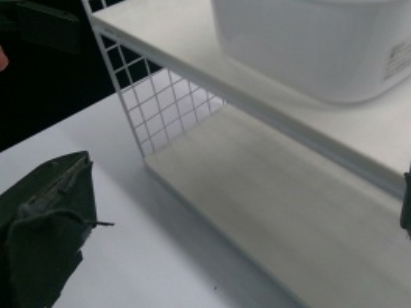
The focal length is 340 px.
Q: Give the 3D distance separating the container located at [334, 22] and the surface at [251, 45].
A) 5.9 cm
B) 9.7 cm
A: A
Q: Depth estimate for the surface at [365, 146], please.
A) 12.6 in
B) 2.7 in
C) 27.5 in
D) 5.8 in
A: D
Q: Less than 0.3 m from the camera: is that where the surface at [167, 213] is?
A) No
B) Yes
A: A
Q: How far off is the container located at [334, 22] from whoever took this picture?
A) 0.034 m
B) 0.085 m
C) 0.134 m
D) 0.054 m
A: C
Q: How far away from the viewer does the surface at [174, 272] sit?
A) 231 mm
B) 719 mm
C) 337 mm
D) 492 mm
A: C
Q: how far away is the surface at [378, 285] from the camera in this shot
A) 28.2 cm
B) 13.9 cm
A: A
